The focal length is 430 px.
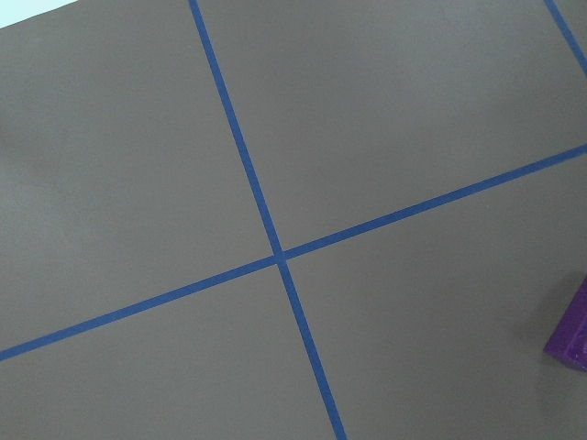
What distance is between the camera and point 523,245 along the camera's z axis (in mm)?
449

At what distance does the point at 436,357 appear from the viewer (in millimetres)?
433

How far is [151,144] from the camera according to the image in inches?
19.58

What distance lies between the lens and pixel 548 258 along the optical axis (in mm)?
445

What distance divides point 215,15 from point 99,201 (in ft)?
0.874

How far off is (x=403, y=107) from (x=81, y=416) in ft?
1.585

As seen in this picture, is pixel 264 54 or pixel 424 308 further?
pixel 264 54

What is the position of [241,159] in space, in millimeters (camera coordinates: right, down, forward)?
(-60, -73, 487)

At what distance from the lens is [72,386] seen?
0.450m

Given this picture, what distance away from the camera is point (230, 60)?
512 millimetres

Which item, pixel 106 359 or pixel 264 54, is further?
pixel 264 54

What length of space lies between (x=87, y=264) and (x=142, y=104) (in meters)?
0.196

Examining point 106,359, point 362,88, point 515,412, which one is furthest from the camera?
point 362,88

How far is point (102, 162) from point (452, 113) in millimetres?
406

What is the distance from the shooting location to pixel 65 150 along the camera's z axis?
0.503 m

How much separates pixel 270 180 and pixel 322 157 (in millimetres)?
64

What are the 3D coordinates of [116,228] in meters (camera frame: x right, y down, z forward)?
(-0.200, 0.007, 0.480)

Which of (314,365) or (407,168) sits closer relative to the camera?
(314,365)

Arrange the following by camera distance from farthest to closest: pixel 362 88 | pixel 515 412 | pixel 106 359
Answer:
pixel 362 88 → pixel 106 359 → pixel 515 412

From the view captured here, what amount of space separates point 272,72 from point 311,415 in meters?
0.382

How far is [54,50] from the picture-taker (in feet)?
1.739

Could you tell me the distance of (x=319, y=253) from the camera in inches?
18.15

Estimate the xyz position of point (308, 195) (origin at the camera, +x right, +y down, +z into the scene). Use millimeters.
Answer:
(16, -30, 474)
